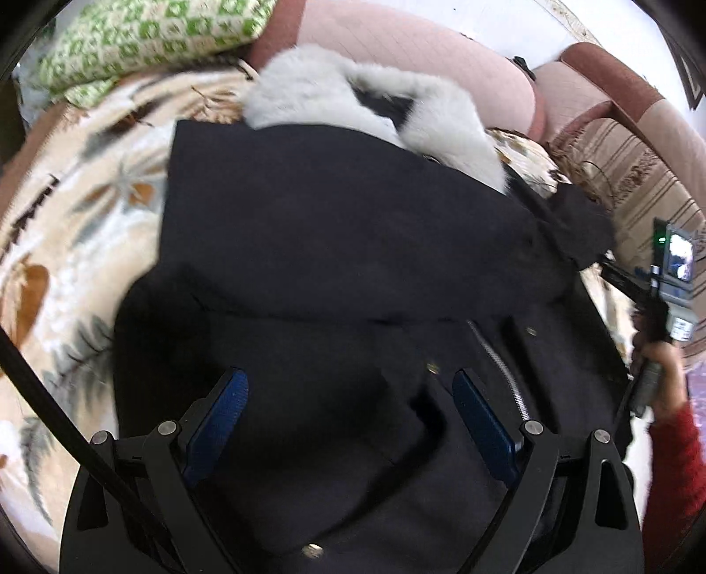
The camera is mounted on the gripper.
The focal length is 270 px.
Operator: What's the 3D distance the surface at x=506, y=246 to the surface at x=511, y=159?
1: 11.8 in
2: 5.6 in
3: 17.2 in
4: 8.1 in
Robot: 3: 17.2 in
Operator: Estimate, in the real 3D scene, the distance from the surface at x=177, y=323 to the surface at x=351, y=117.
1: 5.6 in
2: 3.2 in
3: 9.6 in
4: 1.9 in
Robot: 3: 9.6 in
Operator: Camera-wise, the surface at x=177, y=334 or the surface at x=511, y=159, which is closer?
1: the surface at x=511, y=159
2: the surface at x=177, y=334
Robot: 2: the surface at x=177, y=334
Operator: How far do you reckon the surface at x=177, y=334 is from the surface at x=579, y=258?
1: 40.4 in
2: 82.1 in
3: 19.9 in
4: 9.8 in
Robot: 3: 19.9 in
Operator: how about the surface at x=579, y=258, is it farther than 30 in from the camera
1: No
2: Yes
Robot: 1: No
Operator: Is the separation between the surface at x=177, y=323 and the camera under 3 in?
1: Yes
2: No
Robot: 2: No
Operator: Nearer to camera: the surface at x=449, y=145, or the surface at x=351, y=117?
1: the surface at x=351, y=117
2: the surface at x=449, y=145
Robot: 1: the surface at x=351, y=117
